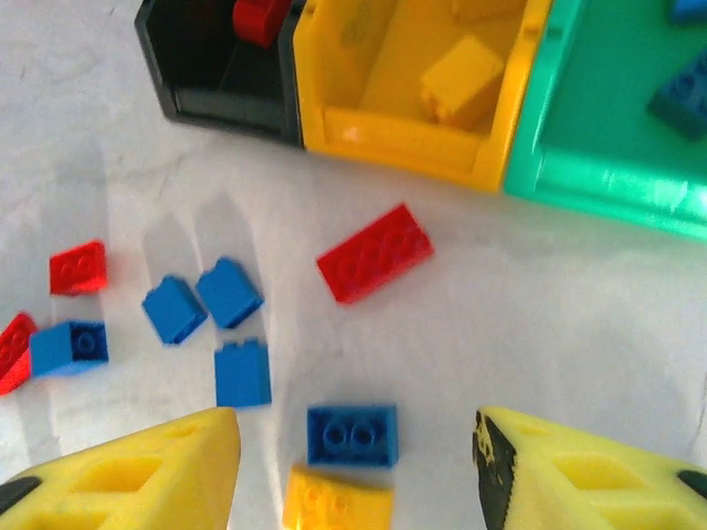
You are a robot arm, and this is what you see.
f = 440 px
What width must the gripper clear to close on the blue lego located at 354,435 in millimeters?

32 millimeters

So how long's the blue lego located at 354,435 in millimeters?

51 millimeters

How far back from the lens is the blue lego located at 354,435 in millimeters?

236 millimeters

